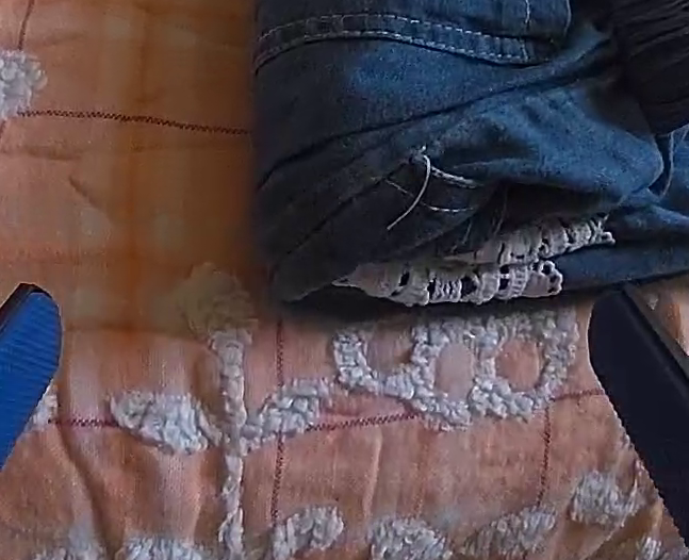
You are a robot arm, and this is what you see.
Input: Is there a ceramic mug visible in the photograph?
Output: No, there is no mug.
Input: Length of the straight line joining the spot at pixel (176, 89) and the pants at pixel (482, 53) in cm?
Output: 8.3 cm
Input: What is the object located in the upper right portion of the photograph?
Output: A dark blue denim garment.
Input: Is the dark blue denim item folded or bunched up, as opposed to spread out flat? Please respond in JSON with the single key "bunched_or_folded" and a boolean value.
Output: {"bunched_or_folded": true}
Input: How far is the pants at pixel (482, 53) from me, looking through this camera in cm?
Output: 14.9 cm
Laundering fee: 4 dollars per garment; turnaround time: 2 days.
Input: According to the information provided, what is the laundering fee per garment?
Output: 4 dollars
